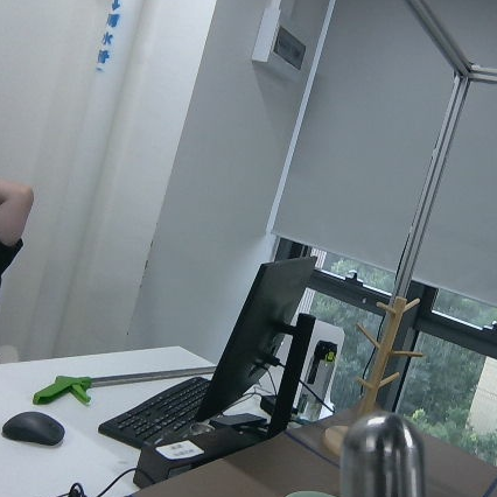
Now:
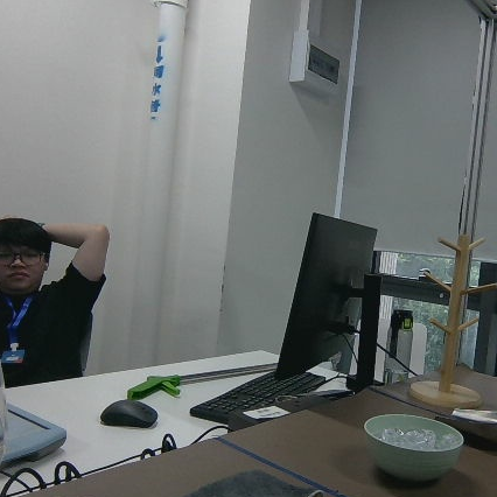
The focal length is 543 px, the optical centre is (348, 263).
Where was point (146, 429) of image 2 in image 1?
[51, 448]
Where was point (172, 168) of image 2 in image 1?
[111, 126]
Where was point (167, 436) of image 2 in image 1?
[75, 485]
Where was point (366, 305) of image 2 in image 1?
[295, 347]
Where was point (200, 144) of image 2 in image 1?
[146, 107]
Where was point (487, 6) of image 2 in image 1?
[463, 64]
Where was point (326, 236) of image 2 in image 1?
[271, 279]
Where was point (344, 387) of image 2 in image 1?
[258, 409]
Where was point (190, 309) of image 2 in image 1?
[108, 278]
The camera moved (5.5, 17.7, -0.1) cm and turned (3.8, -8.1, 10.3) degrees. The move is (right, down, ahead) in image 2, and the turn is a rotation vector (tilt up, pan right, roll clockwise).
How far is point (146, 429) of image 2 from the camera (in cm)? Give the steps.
Match in image 1: (51, 448)
Lens distortion: small
Without the rotation = (51, 448) rotated by (-3.8, 8.1, -10.3) degrees = (176, 519)
Parallax in y = 519 - 429 = 90 px
Pixels from centre = 519 - 263 = 256 px
Depth = (focal length * move down - pixels from centre * move ahead) / parallax = (543 * 17.7 - 256 * (-0.1)) / 90 = (9611.1 - (-25.6)) / 90 = 9636.7 / 90 = 107.1 cm
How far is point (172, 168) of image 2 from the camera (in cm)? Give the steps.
Match in image 1: (111, 126)
Lens distortion: small
Without the rotation = (111, 126) rotated by (-3.8, 8.1, -10.3) degrees = (184, 204)
Parallax in y = 204 - 168 = 36 px
Pixels from centre = 204 - 263 = -59 px
Depth = (focal length * move down - pixels from centre * move ahead) / parallax = (543 * 17.7 - (-59) * (-0.1)) / 36 = (9611.1 - 5.9) / 36 = 9605.2 / 36 = 266.8 cm
